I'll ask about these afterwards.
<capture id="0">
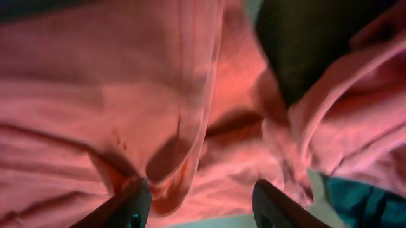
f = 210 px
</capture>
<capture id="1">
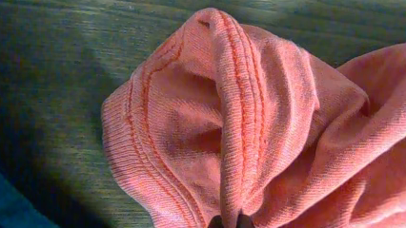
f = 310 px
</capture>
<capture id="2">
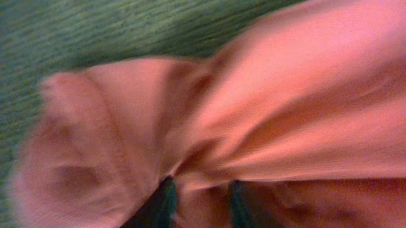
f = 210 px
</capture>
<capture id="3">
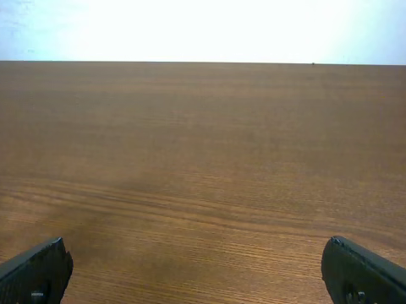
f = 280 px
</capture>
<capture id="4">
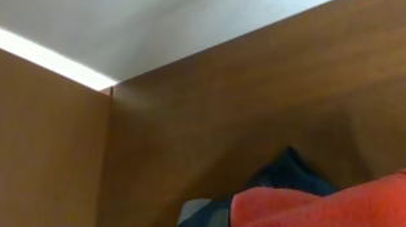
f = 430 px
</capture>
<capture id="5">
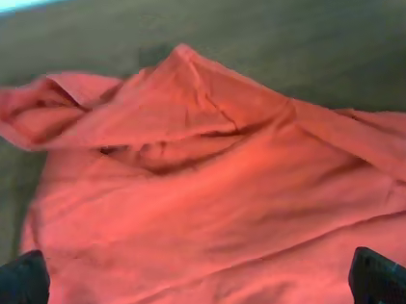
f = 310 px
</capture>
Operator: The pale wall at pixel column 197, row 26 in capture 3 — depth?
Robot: 22.1 in
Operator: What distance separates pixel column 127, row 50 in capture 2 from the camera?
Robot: 3.8 in
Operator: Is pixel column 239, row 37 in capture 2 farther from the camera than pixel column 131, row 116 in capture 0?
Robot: No
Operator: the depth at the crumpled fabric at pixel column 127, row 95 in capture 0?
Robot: 4.7 in
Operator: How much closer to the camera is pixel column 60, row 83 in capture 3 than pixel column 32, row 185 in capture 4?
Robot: 6.5 in
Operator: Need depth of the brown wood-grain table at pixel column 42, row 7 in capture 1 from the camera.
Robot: 5.0 in
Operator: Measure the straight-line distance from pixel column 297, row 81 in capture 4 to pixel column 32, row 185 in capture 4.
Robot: 17.6 in
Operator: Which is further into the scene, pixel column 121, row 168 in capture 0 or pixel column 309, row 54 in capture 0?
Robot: Pixel column 121, row 168 in capture 0
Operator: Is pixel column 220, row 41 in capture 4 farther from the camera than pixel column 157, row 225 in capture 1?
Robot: Yes
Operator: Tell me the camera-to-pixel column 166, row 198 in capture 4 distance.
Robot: 27.5 in
